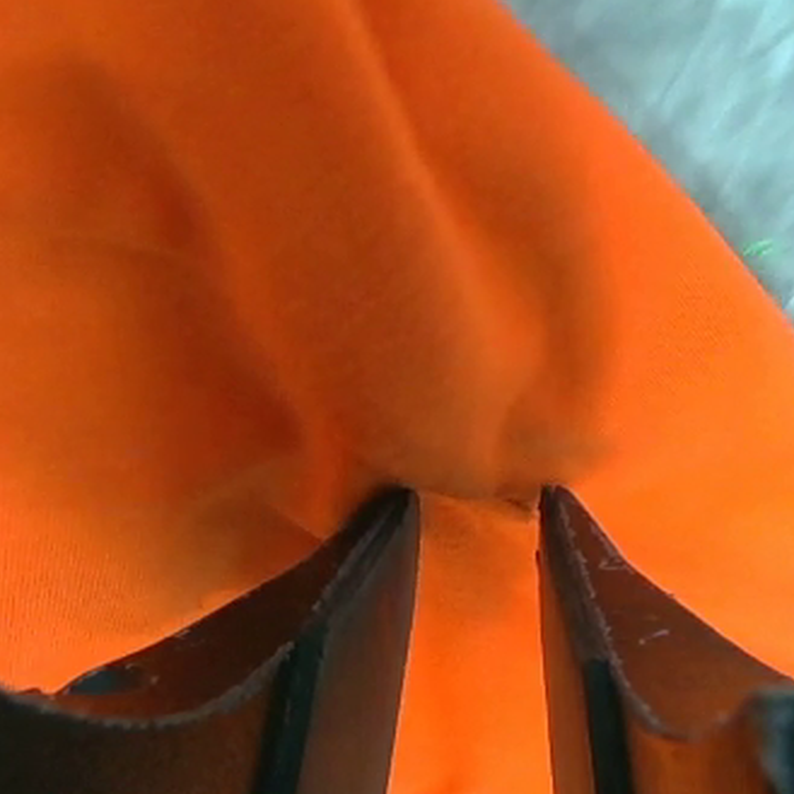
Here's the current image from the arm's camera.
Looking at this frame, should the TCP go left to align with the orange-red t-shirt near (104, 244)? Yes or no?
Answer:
yes
